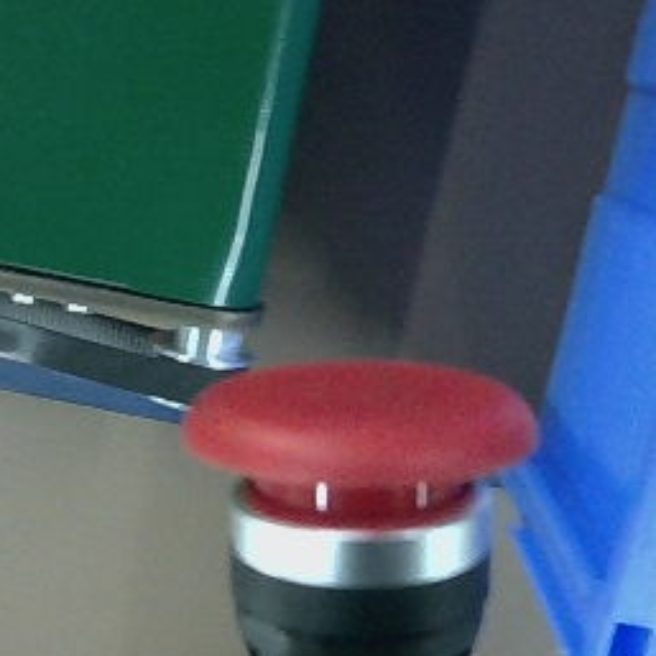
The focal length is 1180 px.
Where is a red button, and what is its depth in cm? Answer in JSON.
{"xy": [343, 442], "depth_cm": 13.3}
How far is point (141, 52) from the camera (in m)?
0.268
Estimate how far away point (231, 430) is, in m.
0.137
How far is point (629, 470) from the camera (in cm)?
26.8
